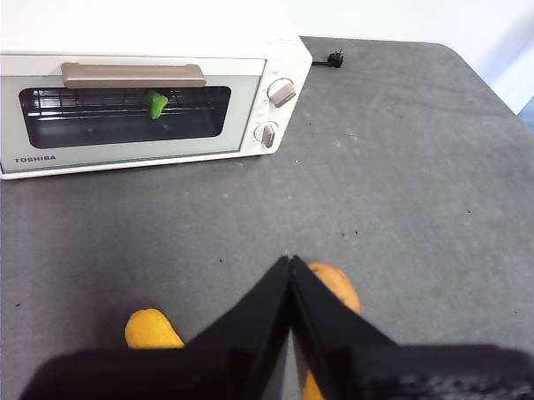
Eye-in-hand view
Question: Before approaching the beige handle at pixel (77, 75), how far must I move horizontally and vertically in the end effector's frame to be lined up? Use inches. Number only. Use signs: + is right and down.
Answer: [-7.7, -1.5]

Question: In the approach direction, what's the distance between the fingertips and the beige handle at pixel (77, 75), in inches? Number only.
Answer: 10.9

